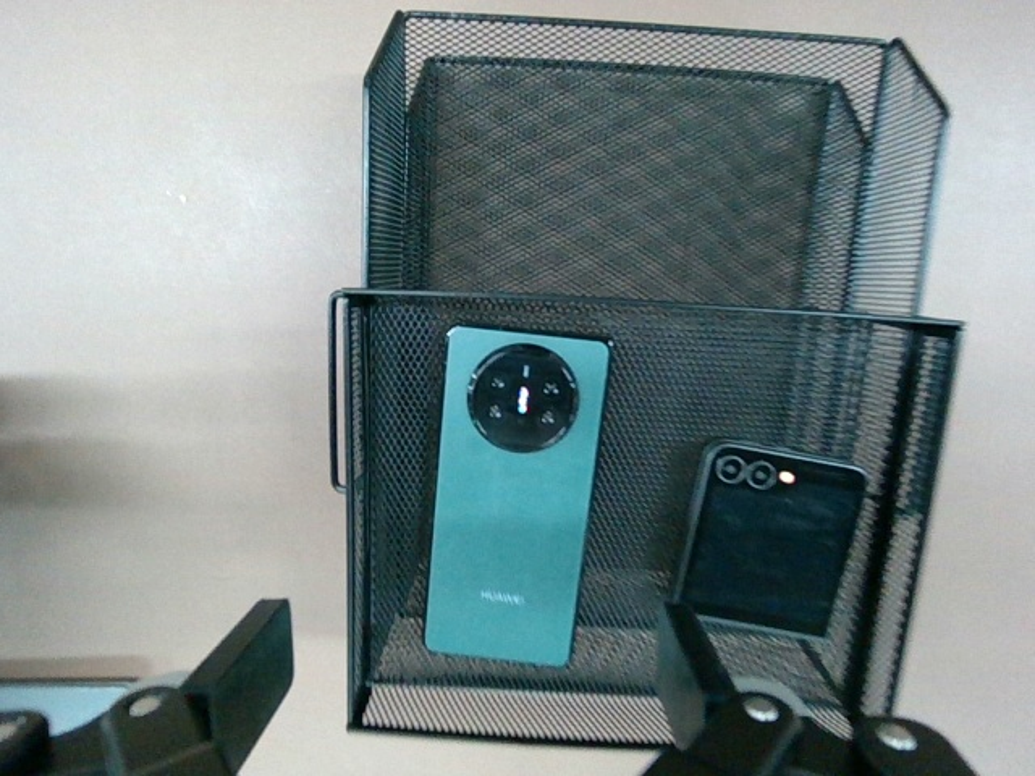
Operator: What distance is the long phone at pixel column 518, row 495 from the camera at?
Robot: 271 mm
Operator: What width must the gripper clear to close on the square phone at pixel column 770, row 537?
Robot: 71 mm
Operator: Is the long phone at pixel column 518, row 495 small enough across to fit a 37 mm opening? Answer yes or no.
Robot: No
